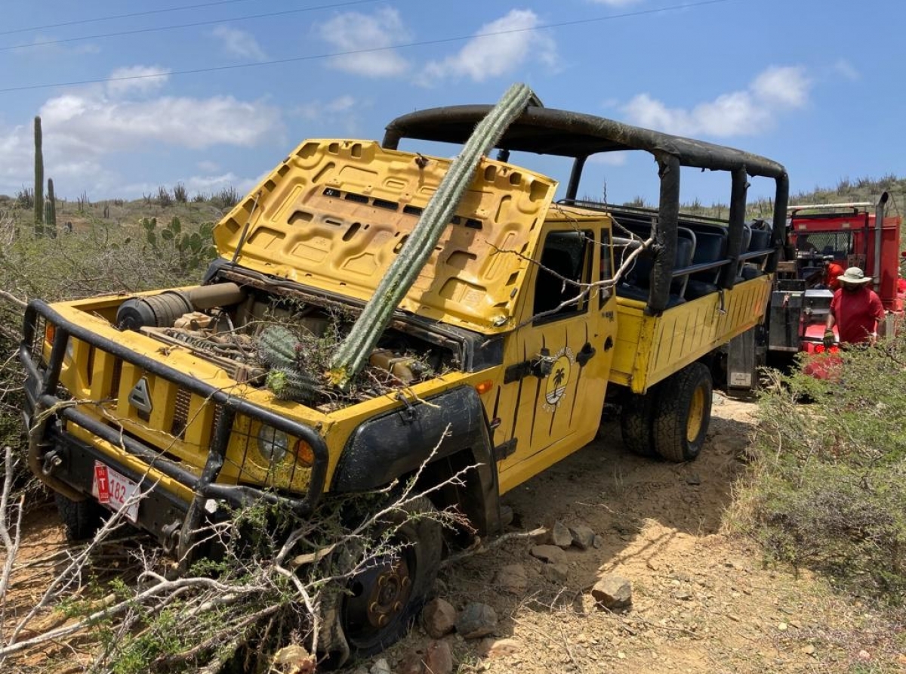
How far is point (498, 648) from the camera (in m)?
3.742
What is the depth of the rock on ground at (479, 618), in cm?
382.0
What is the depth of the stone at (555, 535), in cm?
492.2
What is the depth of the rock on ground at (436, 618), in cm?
379.1
